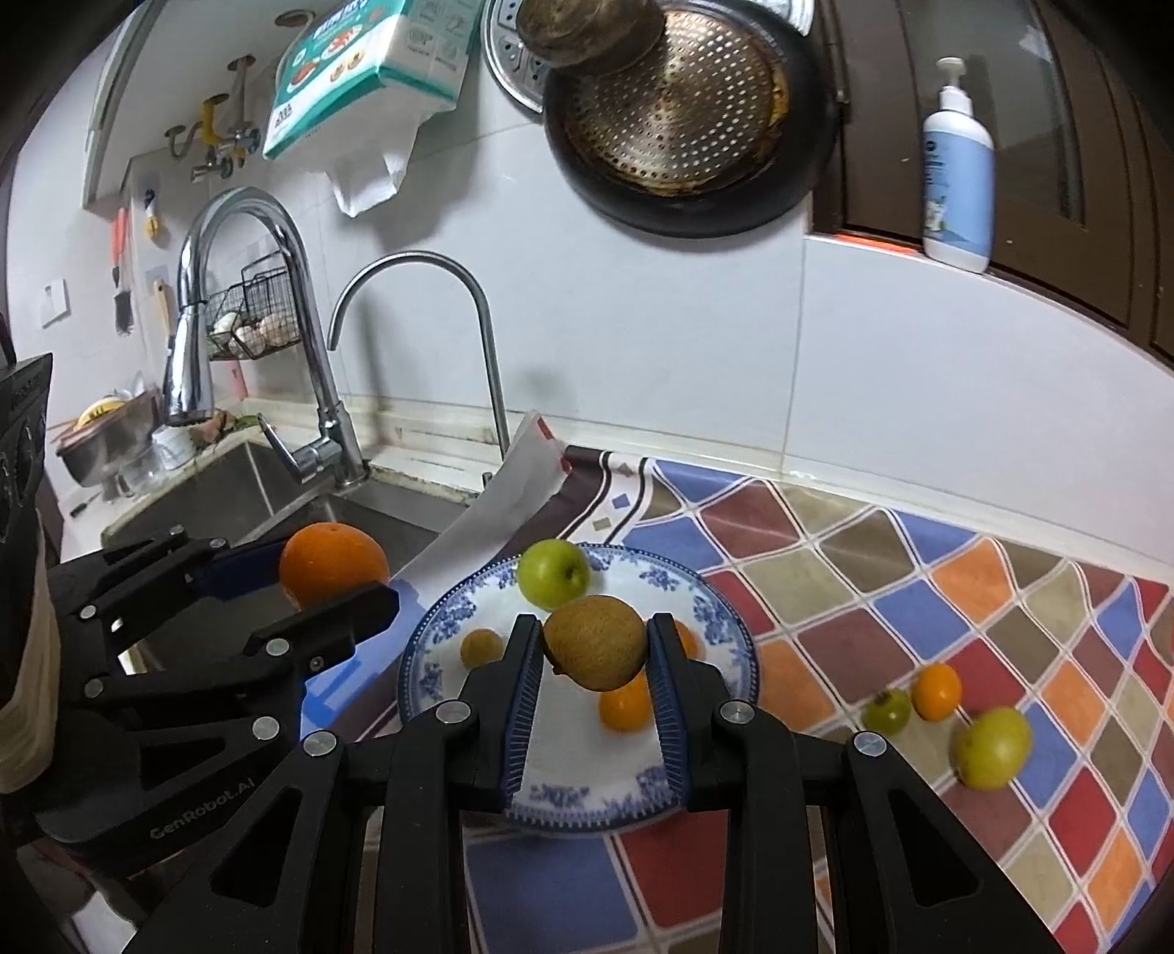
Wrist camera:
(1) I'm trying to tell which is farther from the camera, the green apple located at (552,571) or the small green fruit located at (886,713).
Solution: The green apple
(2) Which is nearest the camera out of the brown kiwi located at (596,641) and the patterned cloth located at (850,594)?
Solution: The brown kiwi
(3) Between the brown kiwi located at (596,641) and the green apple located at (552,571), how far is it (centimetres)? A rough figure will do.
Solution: 18 cm
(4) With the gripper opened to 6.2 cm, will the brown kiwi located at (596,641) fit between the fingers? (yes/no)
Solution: Yes
